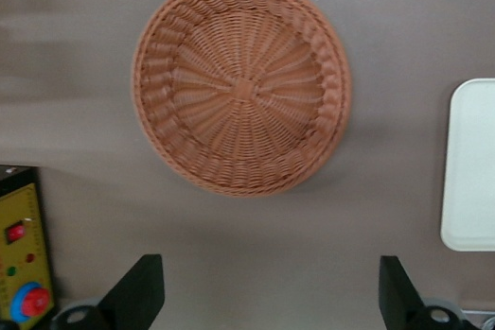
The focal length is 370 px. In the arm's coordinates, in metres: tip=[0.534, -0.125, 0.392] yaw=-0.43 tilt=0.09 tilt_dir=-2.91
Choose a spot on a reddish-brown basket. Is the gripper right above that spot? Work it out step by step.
Reddish-brown basket: pixel (243, 81)
Going straight down, the gripper lands at: (309, 122)
Gap right in the picture ≈ -0.094 m
Gap up in the picture ≈ 0.058 m
Picture right, in the arm's axes = (cos(yaw), sin(yaw)) = (cos(-0.43), sin(-0.43)) = (0.909, -0.417)
Picture up, in the arm's axes = (-sin(yaw), cos(yaw)) = (0.417, 0.909)
Move = gap right · picture right + gap up · picture up = -0.094 · (0.909, -0.417) + 0.058 · (0.417, 0.909) = (-0.061, 0.092) m
New position = tip + move = (0.534, -0.125) + (-0.061, 0.092) = (0.473, -0.033) m
Distance to move = √((-0.061)² + 0.092²) = 0.110 m
Lined up (within 0.02 m)? 0.110 ≥ 0.02, so no
